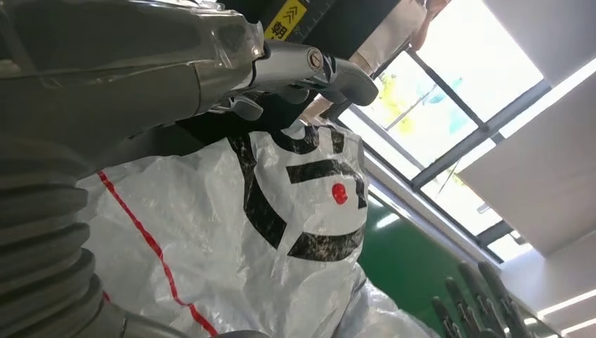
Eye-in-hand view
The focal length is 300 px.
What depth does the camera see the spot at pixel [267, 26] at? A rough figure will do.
Around 326 mm
